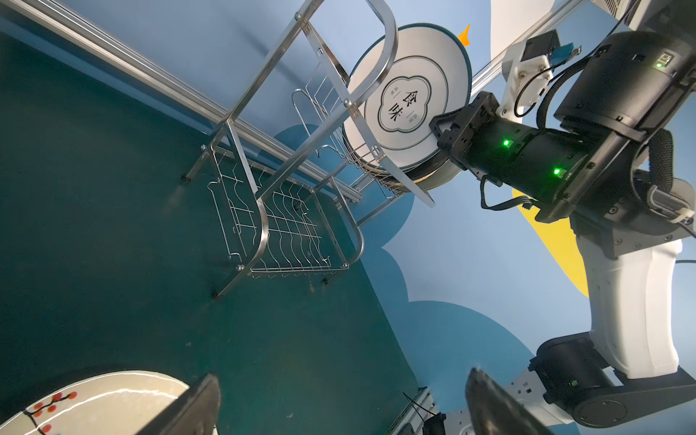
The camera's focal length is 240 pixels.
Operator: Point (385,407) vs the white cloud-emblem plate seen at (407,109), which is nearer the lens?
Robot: the white cloud-emblem plate seen at (407,109)
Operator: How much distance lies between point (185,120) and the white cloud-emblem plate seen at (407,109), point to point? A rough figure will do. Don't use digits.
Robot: forty-six centimetres
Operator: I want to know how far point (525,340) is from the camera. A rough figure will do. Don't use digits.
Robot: sixty-seven centimetres
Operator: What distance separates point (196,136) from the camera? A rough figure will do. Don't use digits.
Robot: fifty-three centimetres
